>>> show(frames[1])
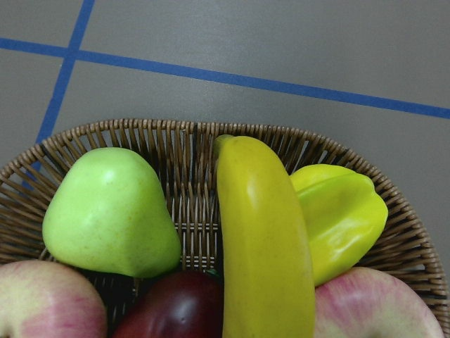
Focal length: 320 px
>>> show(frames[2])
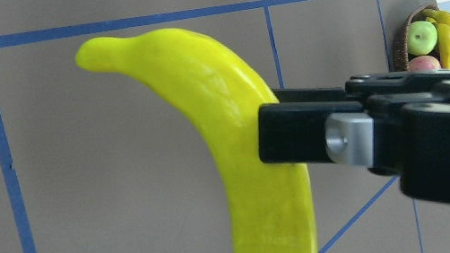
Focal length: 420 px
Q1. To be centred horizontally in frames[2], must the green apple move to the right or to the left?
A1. Left.

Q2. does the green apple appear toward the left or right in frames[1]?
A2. Left.

